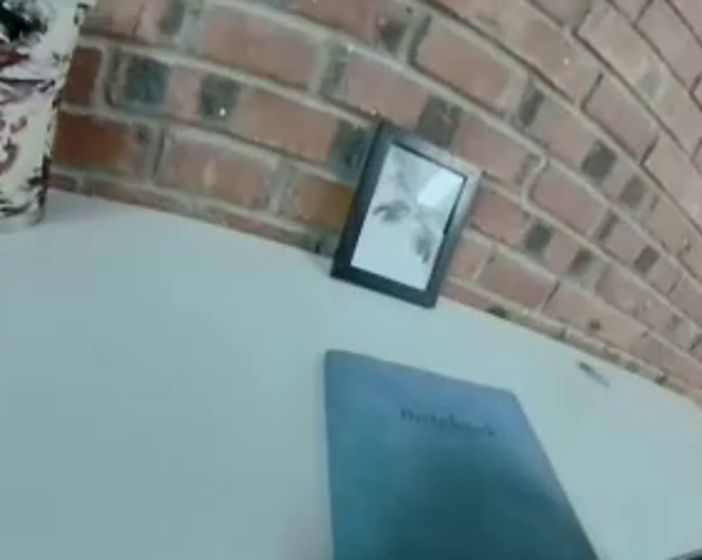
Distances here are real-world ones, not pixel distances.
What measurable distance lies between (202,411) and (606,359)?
62.9 centimetres

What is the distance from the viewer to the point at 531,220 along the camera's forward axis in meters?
0.42

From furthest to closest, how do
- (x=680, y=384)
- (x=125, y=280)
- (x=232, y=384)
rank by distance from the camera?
(x=680, y=384), (x=125, y=280), (x=232, y=384)

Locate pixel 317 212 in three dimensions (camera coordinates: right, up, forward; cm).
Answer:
(-3.3, 6.7, 39.1)

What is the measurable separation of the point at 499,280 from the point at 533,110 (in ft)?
0.64

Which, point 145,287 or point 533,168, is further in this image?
point 533,168

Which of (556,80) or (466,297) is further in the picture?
(466,297)

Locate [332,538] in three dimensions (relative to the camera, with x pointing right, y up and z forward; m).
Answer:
(-0.011, -0.099, 0.125)

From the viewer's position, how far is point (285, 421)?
0.586 ft

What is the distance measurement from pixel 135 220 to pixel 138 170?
5.3cm

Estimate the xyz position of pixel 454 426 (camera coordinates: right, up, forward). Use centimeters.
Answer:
(5.9, -8.3, 19.9)

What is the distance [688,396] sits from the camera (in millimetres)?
645

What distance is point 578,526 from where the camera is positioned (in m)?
0.15

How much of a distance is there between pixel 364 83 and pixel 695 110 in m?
0.40

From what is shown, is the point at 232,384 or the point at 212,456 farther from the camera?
the point at 232,384

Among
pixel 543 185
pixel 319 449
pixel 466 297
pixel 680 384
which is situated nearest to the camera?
pixel 319 449

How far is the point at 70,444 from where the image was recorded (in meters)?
0.13

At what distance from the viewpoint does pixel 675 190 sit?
414mm

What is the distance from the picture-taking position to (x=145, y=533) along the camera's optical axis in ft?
0.35

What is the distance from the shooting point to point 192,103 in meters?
0.33

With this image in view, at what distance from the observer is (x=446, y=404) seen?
217mm

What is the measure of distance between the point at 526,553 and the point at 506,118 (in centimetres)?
38.4

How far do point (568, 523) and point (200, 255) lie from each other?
324 mm
